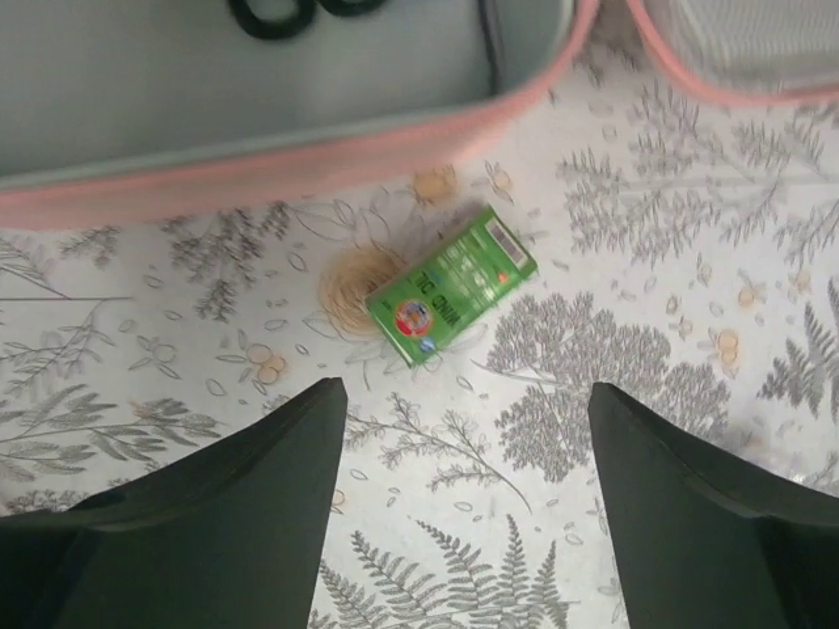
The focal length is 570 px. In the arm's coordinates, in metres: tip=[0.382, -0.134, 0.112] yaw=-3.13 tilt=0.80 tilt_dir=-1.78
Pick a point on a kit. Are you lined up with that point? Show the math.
Kit: at (117, 112)
Where the gripper would land if it went straight down: (426, 346)
Error right in the image ≈ -0.114 m
Error up in the image ≈ 0.090 m
Image right, in the arm's axes = (cos(yaw), sin(yaw)) = (cos(-3.13), sin(-3.13)) = (-1.000, -0.012)
Image up, in the arm's axes = (-sin(yaw), cos(yaw)) = (0.012, -1.000)
Move = error right × image right + error up × image up = -0.114 × (-1.000, -0.012) + 0.090 × (0.012, -1.000) = (0.115, -0.089) m
New position = tip + move = (0.382, -0.134) + (0.115, -0.089) = (0.497, -0.223) m
Distance to move = √(0.115² + (-0.089)²) = 0.145 m
Lined up (within 0.02 m)? 0.145 ≥ 0.02, so no
